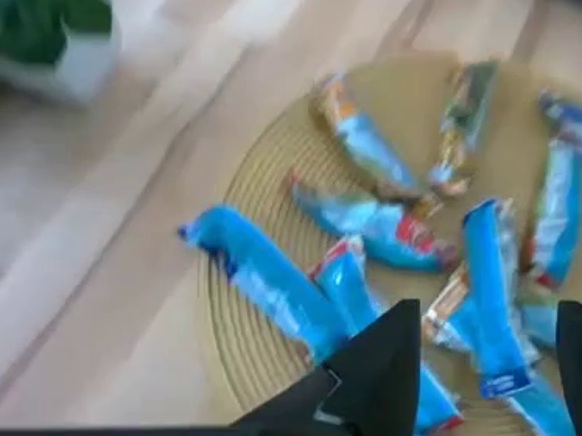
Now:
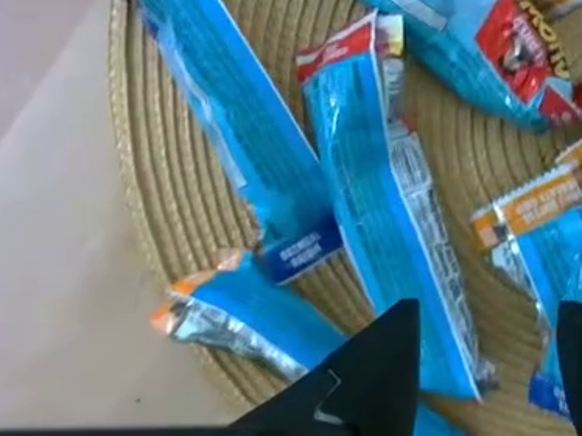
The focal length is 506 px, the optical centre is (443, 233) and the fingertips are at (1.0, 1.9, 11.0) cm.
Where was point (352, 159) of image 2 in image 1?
[352, 302]
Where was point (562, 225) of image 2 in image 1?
[465, 308]
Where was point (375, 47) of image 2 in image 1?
[351, 248]
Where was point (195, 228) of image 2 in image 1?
[259, 382]
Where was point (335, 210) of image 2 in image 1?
[349, 331]
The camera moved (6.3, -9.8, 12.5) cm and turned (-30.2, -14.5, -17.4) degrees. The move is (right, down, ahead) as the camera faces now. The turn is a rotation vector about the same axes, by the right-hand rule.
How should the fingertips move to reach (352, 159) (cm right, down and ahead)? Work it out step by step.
Same point in image 1: (352, 302)
Lens distortion: small
Corrected for the turn = (352, 302) rotated by (30.2, 14.5, 17.4) degrees = (506, 15)
Parallax in x = 506 - 352 = 154 px
Pixels from centre = 506 - 443 = 63 px
Depth = (focal length * move right - pixels from centre * move ahead) / parallax = (506 * 6.3 - 63 * 12.5) / 154 = (3187.8 - 787.5) / 154 = 2400.3 / 154 = 15.6 cm
Right of the camera = (x - centre x) * depth / focal length = (352 - 443) * 15.6 / 506 = -2.8 cm
Down from the camera = (y - centre y) * depth / focal length = (159 - 233) * 15.6 / 506 = -2.3 cm
From the fingertips = (right, down, depth) - fingertips = (-2.8, -2.3, 15.6) - (1.0, 1.9, 11.0) = (-3.8, -4.2, 4.6) cm
Between the fingers? no
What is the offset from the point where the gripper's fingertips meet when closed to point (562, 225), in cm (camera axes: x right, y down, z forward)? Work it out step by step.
Same point in image 1: (465, 308)
Lens distortion: small
Corrected for the turn = (465, 308) rotated by (30.2, 14.5, 17.4) degrees = (622, 57)
Parallax in y = 57 - 225 = -168 px
Pixels from centre = 57 - 233 = -176 px
Depth = (focal length * move down - pixels from centre * move ahead) / parallax = (506 * (-9.8) - (-176) * 12.5) / (-168) = (-4958.8 - (-2200)) / (-168) = -2758.8 / (-168) = 16.4 cm
Right of the camera = (x - centre x) * depth / focal length = (562 - 443) * 16.4 / 506 = 3.9 cm
Down from the camera = (y - centre y) * depth / focal length = (225 - 233) * 16.4 / 506 = -0.3 cm
From the fingertips = (right, down, depth) - fingertips = (3.9, -0.3, 16.4) - (1.0, 1.9, 11.0) = (2.9, -2.2, 5.4) cm
Between the fingers? no
